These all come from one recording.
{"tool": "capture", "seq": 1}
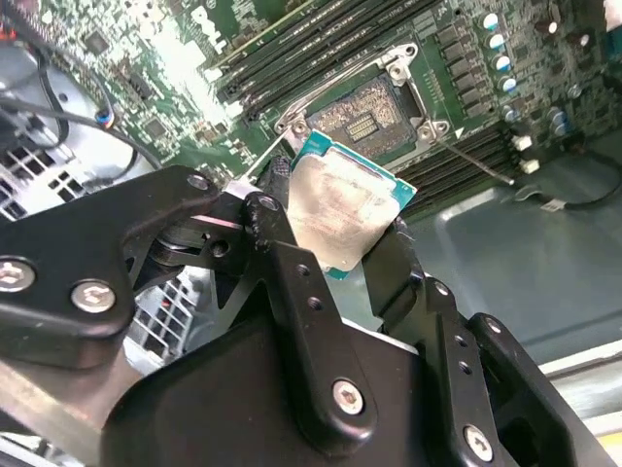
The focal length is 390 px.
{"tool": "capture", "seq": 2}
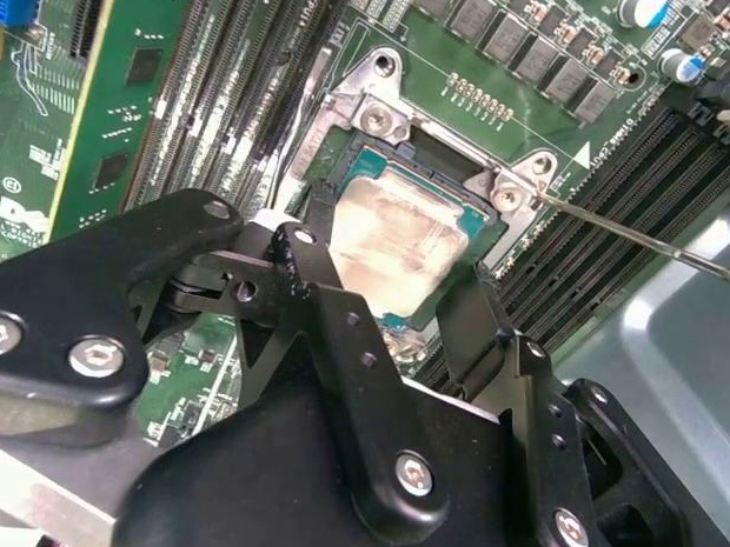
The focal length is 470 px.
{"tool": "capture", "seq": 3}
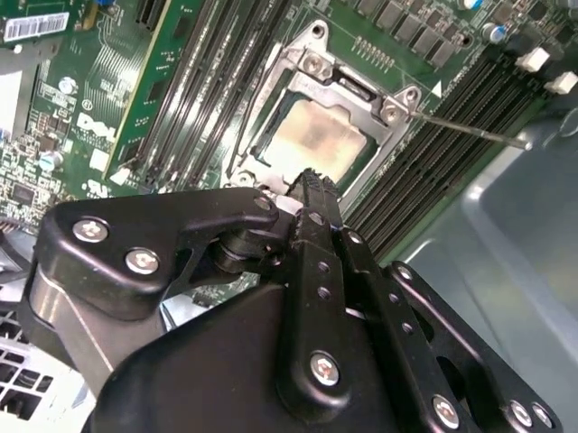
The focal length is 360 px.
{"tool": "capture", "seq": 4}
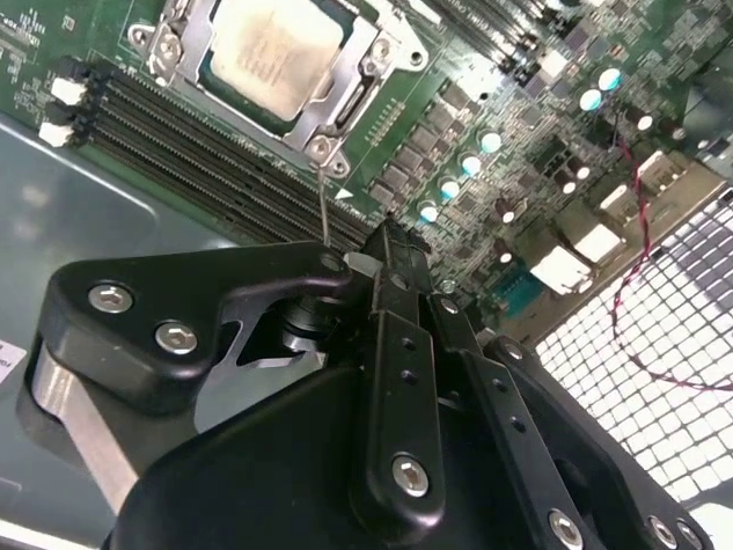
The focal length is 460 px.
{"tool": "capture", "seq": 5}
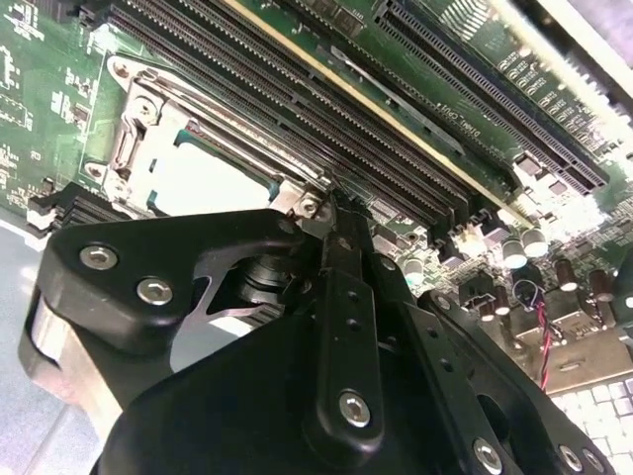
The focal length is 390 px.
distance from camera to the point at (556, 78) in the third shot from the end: 6.3 inches
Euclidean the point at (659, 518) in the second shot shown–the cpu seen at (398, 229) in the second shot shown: 3.7 inches
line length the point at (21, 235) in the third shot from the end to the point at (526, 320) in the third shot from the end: 11.7 inches
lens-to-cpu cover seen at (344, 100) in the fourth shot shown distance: 7.3 inches
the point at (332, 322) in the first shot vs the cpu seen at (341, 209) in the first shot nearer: the point at (332, 322) in the first shot
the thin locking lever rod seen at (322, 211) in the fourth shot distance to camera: 8.4 inches
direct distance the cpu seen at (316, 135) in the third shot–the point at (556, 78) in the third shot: 4.4 inches
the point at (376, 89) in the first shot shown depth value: 9.6 inches
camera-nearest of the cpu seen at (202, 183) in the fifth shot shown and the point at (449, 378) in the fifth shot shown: the point at (449, 378) in the fifth shot shown
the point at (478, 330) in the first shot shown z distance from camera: 4.2 inches
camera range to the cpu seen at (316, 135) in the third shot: 7.2 inches
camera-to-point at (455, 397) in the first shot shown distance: 2.9 inches
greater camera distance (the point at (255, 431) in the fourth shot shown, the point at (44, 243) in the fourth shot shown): the point at (44, 243) in the fourth shot shown
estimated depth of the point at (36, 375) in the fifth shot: 3.1 inches
